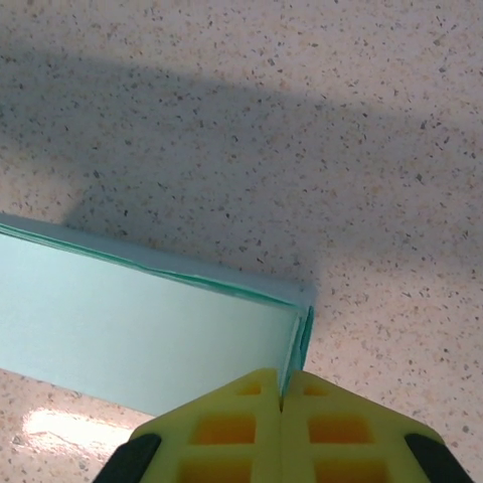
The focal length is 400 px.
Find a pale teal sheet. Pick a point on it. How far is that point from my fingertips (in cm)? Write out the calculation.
Where the fingertips would meet: at (281, 391), depth ≈ 9.3 cm
Pale teal sheet: at (131, 337), depth ≈ 10.7 cm
Forward = object depth − fingertip depth = 10.7 − 9.3 = 1.4 cm
Right of the fingertips ≈ -4.1 cm
Down from the fingertips ≈ -0.9 cm
Straight-line distance = √(forward² + right² + down²) = √(1.4² + (-4.1)² + (-0.9)²) = 4.4 cm
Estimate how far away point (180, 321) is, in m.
0.11
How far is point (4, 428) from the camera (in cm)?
22.0
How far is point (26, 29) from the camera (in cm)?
24.0
